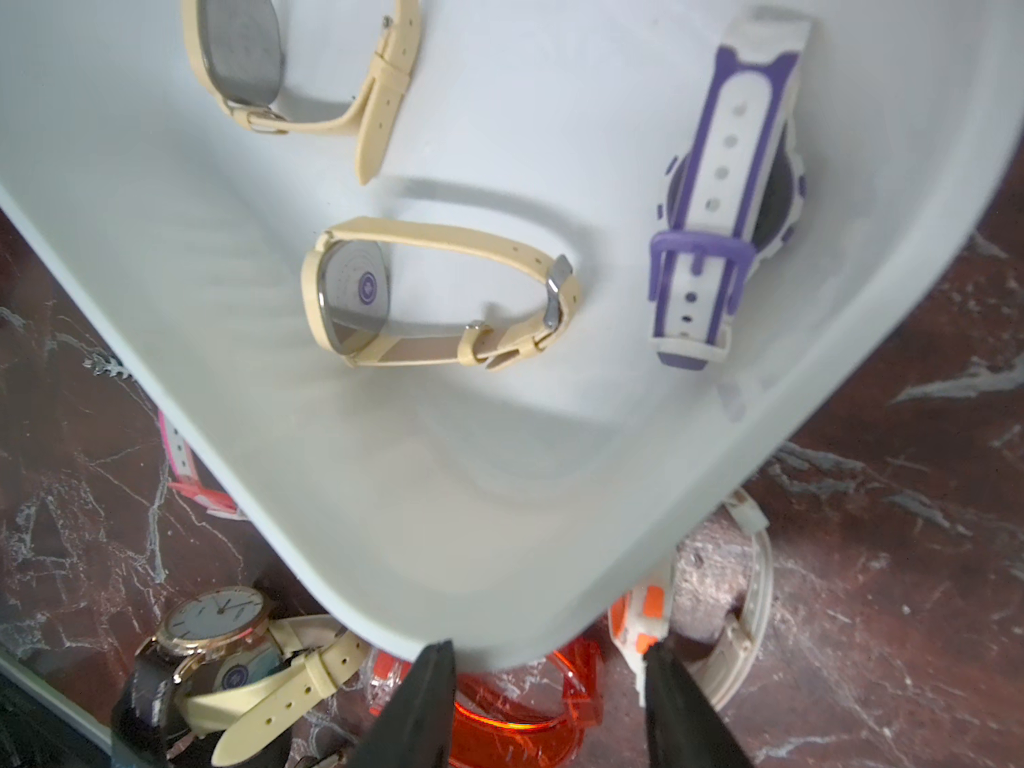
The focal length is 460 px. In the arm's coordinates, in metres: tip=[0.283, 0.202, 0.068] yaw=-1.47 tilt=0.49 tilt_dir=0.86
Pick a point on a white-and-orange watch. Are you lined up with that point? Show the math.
White-and-orange watch: at (645, 616)
Going straight down, the gripper lands at: (546, 665)
Gap right in the image ~ 0.017 m
Gap up in the image ~ -0.002 m
Image right, in the arm's axes = (cos(yaw), sin(yaw)) = (cos(-1.47), sin(-1.47)) = (0.101, -0.995)
Image up, in the arm's axes = (-sin(yaw), cos(yaw)) = (0.995, 0.101)
Move = gap right * image right + gap up * image up = 0.017 * (0.101, -0.995) + (-0.002) * (0.995, 0.101) = (0.000, -0.017) m
New position = tip + move = (0.283, 0.202) + (0.000, -0.017) = (0.283, 0.185) m
Distance to move = sqrt(0.000**2 + (-0.017)**2) = 0.017 m
Lined up (within 0.02 m)? 0.017 < 0.02, so yes
